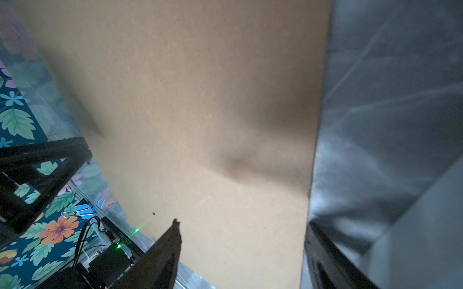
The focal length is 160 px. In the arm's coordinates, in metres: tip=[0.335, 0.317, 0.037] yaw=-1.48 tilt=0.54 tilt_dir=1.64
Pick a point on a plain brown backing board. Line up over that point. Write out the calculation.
Plain brown backing board: at (200, 100)
Where the gripper would land: (254, 208)
Offset right in the image ≈ -0.030 m
Offset up in the image ≈ 0.066 m
Image right, in the arm's axes = (cos(yaw), sin(yaw)) = (cos(-1.48), sin(-1.48)) = (0.091, -0.996)
Image up, in the arm's axes = (-sin(yaw), cos(yaw)) = (0.996, 0.091)
Move = offset right × image right + offset up × image up = -0.030 × (0.091, -0.996) + 0.066 × (0.996, 0.091) = (0.063, 0.036) m
Goal = tip + move = (0.335, 0.317) + (0.063, 0.036) = (0.398, 0.353) m
Distance to move = √(0.063² + 0.036²) = 0.073 m
Lined up before the move (within 0.02 m)? 0.073 ≥ 0.02, so no
